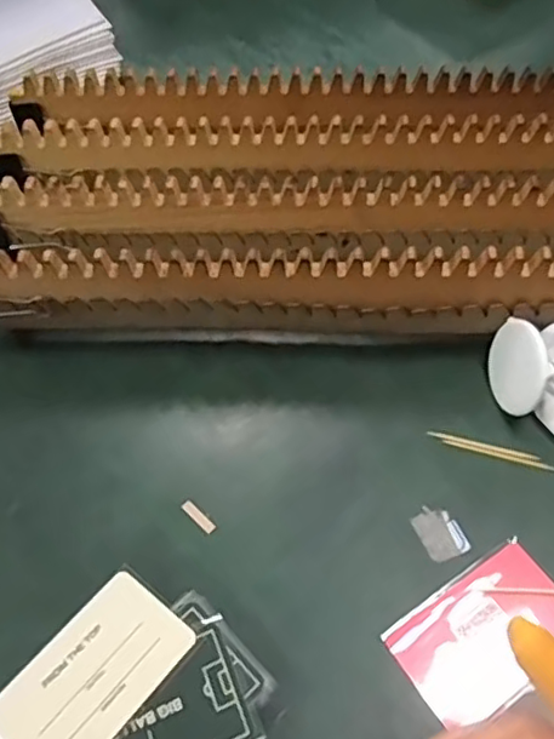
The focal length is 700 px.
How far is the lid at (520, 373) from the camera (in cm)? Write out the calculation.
Endpoints: (519, 318), (519, 417)
Real size ≈ 5.6 cm
Size in pixels = 417 - 318 = 99 px
Distance from the camera = focal length × real size / size in pixels = 700 × 5.6 / 99 = 39.6 cm
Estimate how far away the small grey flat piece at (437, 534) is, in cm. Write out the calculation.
Endpoints: (422, 506), (453, 558)
Real size ≈ 3.2 cm
Size in pixels = √((453 - 422)² + (558 - 506)²) = 61 px
Distance from the camera = focal length × real size / size in pixels = 700 × 3.2 / 61 = 36.7 cm
